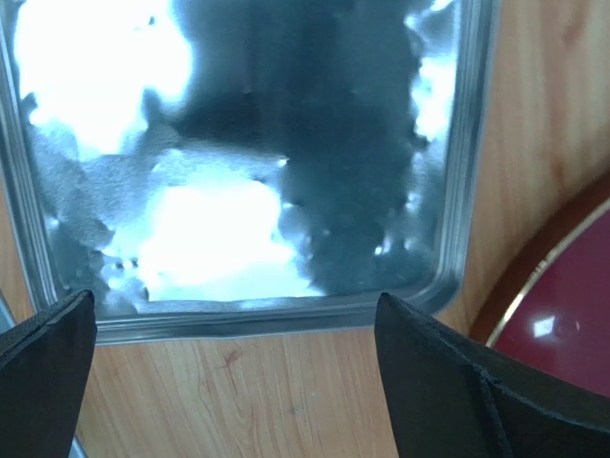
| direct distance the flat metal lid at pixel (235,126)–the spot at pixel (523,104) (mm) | 120 |
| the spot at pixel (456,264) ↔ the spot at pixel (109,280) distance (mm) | 155 |
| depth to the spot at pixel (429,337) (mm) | 114 |
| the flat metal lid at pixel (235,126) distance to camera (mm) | 212 |
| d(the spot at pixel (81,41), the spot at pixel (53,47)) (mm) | 11 |
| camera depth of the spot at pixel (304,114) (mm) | 215 |
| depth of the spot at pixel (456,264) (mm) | 249 |
